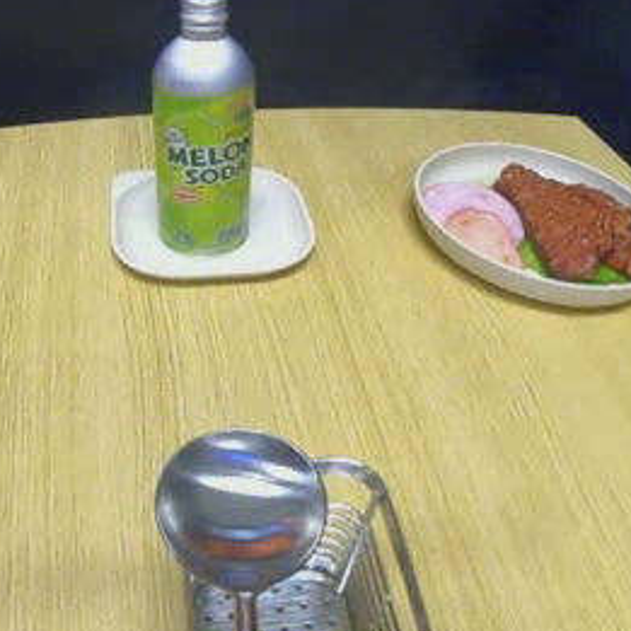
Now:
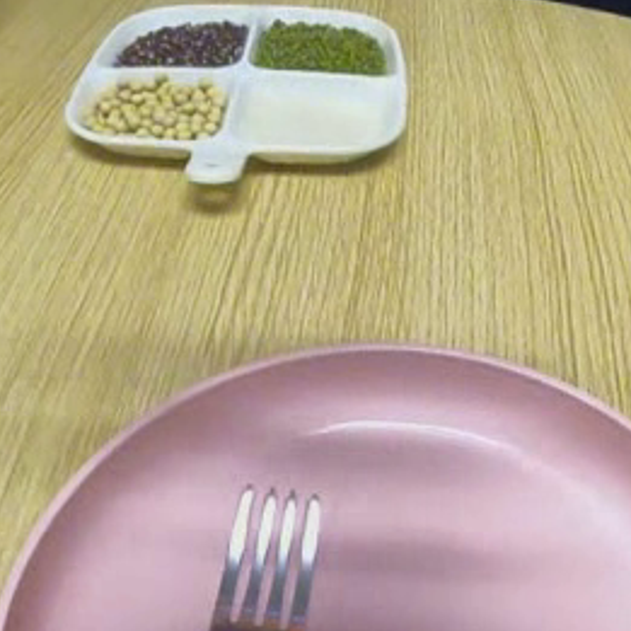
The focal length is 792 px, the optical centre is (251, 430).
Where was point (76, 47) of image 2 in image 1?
out of view
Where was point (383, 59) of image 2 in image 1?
out of view
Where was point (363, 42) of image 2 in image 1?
out of view
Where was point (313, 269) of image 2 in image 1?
out of view
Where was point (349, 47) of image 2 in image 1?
out of view
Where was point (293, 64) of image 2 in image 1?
out of view
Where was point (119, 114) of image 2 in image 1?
out of view
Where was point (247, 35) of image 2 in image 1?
out of view
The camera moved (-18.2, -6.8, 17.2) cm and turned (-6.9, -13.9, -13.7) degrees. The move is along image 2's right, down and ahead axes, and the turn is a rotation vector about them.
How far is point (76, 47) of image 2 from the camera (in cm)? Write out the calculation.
Same point in image 1: out of view, so can't triangulate
Depth ≈ 39.3 cm
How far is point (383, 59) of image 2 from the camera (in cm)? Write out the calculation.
Same point in image 1: out of view, so can't triangulate
Depth ≈ 35.0 cm
